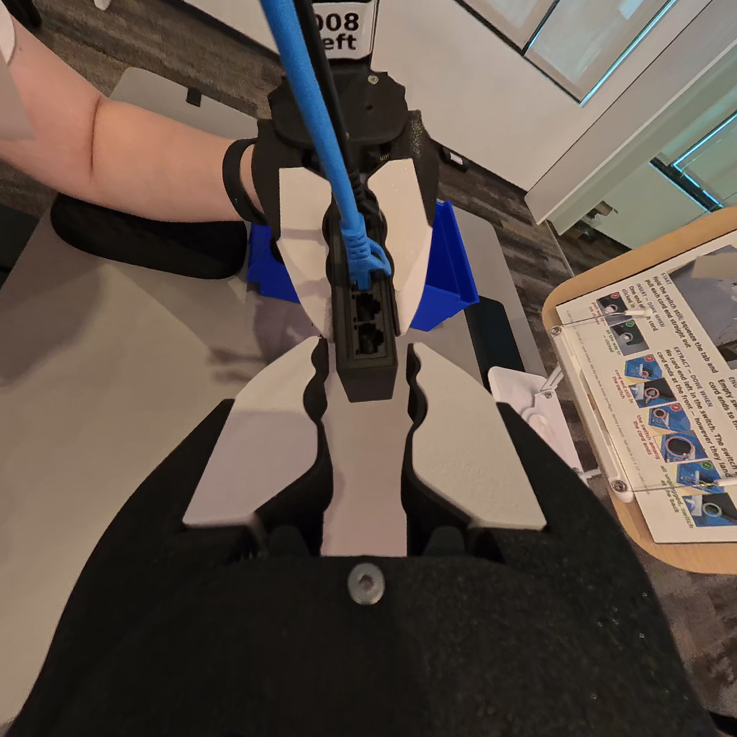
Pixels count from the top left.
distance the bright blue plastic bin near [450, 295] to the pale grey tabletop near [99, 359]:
38.5 centimeters
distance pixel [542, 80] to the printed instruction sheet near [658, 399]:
318.8 centimeters
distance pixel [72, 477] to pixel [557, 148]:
382.6 centimeters
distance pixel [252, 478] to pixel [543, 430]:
54.1 centimeters
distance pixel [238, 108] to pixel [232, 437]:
233.9 centimeters
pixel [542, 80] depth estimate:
236.2 centimeters
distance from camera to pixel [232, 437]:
7.9 centimeters
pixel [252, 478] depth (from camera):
6.9 centimeters
